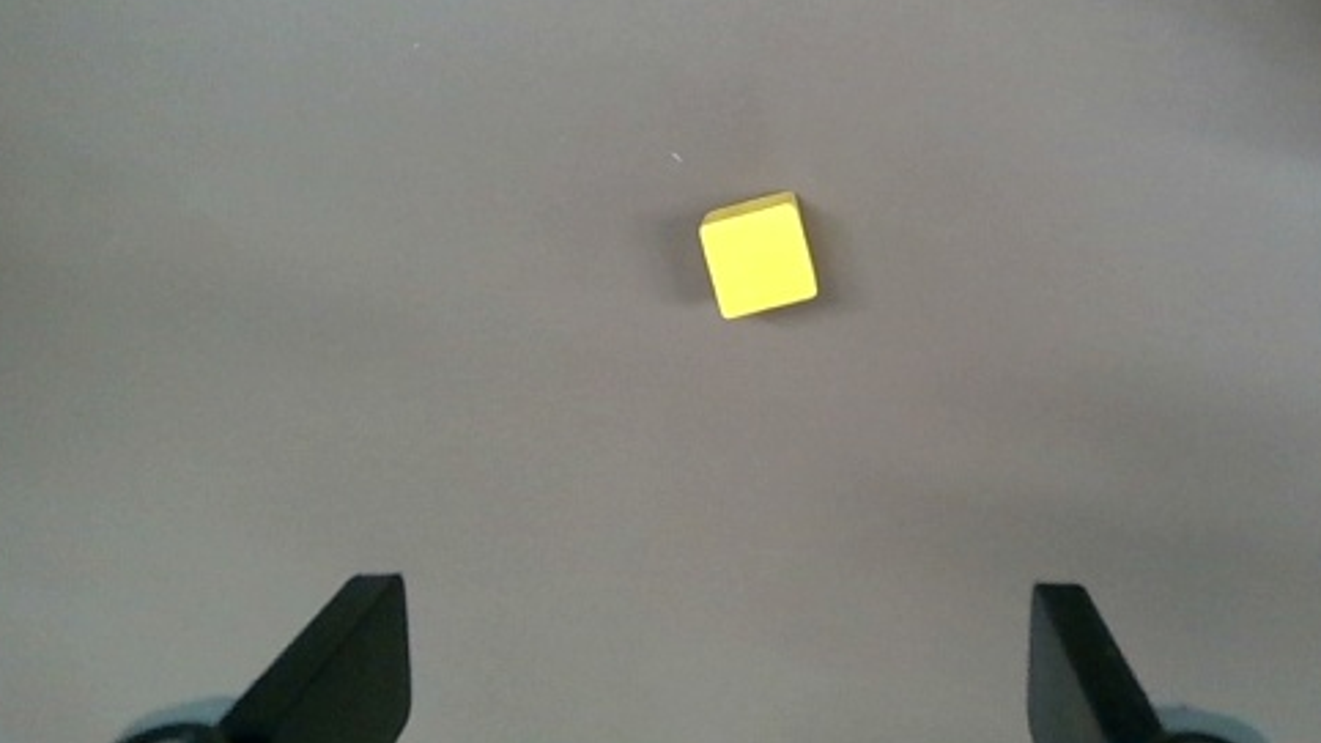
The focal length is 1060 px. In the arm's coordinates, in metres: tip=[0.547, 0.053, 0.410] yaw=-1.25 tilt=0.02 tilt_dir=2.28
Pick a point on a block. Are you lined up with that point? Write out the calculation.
Block: at (757, 259)
Going straight down, the gripper lands at: (785, 252)
Gap right in the image ≈ -0.014 m
Gap up in the image ≈ -0.004 m
Image right, in the arm's axes = (cos(yaw), sin(yaw)) = (cos(-1.25), sin(-1.25)) = (0.315, -0.949)
Image up, in the arm's axes = (-sin(yaw), cos(yaw)) = (0.949, 0.315)
Move = gap right × image right + gap up × image up = -0.014 × (0.315, -0.949) + (-0.004) × (0.949, 0.315) = (-0.008, 0.012) m
Target = tip + move = (0.547, 0.053) + (-0.008, 0.012) = (0.539, 0.065) m
Distance to move = √((-0.008)² + 0.012²) = 0.014 m
Lined up (within 0.02 m)? 0.014 < 0.02, so yes
